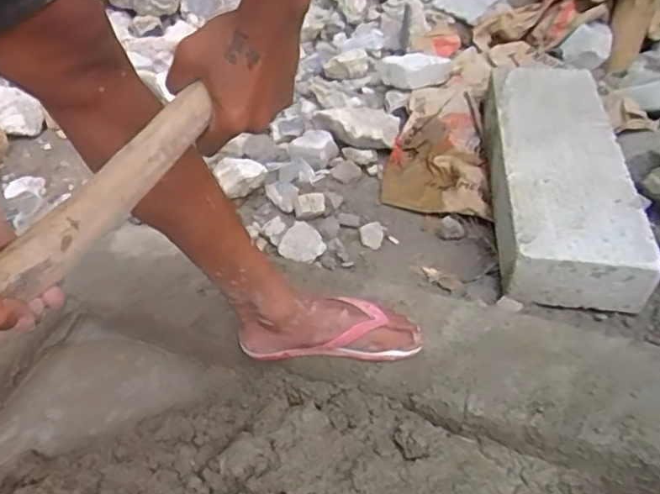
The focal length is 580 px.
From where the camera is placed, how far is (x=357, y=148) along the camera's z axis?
125.5 centimetres

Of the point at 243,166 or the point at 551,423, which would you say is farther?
the point at 243,166

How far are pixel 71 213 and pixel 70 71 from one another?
0.159 metres

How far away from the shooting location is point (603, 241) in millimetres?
903

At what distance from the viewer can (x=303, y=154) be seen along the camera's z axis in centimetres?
124.7

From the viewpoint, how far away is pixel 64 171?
4.305ft

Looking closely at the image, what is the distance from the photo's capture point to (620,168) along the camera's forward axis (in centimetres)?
101.9

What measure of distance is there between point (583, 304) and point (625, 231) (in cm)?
12.2

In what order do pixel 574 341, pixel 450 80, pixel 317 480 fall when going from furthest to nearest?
pixel 450 80 > pixel 574 341 > pixel 317 480

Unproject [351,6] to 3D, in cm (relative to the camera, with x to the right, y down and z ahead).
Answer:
(5.1, -64.7, 163.2)

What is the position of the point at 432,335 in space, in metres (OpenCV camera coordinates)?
(0.143, 0.126, 0.830)

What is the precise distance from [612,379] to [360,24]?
1.174m

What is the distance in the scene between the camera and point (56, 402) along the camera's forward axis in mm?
804

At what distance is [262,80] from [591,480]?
0.610m

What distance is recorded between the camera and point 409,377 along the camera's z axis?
0.757 meters

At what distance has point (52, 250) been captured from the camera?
15.03 inches

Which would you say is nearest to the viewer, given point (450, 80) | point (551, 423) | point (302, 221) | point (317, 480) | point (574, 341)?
point (317, 480)

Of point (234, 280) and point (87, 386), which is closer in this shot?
point (234, 280)

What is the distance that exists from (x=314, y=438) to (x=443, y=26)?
120.2 centimetres

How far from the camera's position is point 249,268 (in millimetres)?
688

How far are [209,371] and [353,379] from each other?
22.6 cm

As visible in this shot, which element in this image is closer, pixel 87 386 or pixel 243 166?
pixel 87 386

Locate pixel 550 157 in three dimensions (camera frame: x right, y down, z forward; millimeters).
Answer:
(367, -148, 1033)
